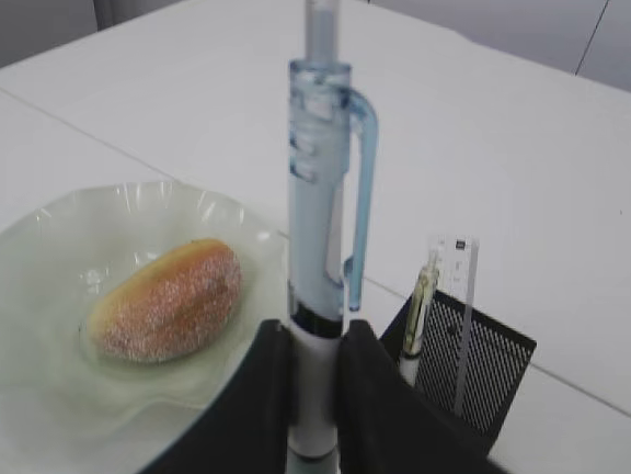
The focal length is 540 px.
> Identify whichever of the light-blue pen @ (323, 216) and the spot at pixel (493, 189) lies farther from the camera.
the spot at pixel (493, 189)
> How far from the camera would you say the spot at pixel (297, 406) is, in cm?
11.4 centimeters
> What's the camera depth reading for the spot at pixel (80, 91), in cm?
67.0 centimeters
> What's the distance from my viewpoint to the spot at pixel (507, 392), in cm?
29.4 centimeters
